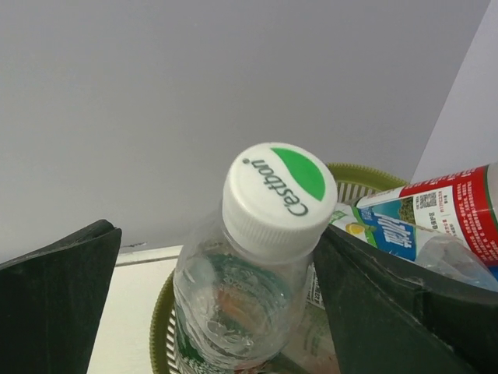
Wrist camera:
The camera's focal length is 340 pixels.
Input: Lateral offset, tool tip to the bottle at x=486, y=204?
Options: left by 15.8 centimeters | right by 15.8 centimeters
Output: right by 15.8 centimeters
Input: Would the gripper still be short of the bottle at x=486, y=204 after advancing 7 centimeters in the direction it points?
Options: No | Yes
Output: No
